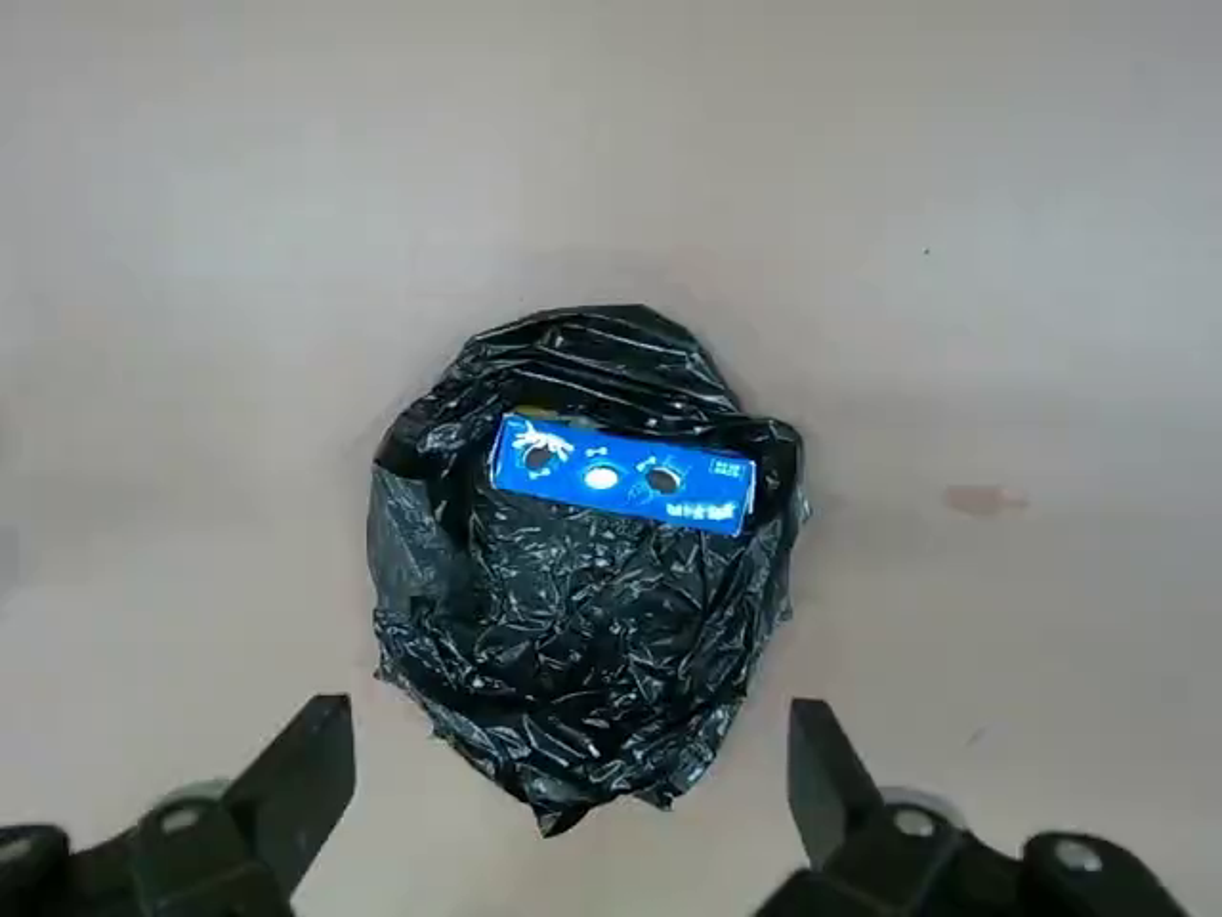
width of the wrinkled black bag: 12.7 in.
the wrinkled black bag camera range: 23.2 in.
